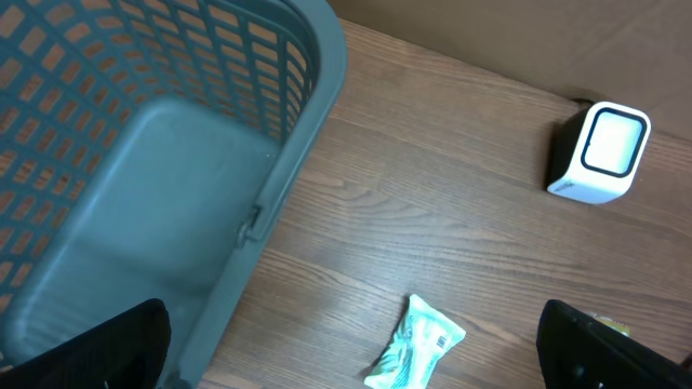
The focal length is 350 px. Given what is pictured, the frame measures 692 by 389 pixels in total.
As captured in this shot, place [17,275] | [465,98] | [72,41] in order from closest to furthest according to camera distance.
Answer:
[72,41] < [17,275] < [465,98]

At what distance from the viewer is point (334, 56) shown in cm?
23.0

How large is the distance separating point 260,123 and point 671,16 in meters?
0.492

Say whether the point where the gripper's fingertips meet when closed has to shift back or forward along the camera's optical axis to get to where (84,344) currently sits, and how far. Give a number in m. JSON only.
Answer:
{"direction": "back", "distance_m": 0.029}

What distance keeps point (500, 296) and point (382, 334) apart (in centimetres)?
17.3

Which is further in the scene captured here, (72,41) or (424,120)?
(424,120)

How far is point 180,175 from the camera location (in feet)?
1.554

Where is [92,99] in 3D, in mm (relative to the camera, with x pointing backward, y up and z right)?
(-392, 109, -288)

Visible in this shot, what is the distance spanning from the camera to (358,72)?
54.1 centimetres

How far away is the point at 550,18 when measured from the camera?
1.445 feet

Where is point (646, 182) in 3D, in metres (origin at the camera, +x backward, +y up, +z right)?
(-0.540, 0.022, 0.464)

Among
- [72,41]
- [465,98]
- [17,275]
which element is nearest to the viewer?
[72,41]

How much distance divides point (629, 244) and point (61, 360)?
2.148 feet

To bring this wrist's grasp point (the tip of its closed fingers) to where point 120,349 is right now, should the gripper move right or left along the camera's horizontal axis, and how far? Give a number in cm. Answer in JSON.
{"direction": "left", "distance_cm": 4.7}

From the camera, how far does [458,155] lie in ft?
1.721

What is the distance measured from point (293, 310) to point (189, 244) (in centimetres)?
16.0

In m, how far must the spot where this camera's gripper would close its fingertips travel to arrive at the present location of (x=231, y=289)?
0.123

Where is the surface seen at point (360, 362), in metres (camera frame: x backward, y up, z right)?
(-0.451, -0.215, 0.016)

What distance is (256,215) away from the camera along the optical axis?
204 millimetres

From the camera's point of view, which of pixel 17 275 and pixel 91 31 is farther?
pixel 17 275

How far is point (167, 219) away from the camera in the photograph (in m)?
0.460

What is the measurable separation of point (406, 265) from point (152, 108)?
0.410m

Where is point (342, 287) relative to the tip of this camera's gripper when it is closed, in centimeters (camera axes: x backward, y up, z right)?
(-37.4, -8.9, -0.7)

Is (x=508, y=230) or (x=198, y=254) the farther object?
(x=508, y=230)

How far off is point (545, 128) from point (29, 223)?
27.37 inches

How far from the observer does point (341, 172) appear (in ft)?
1.653

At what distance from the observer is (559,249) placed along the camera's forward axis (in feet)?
1.660
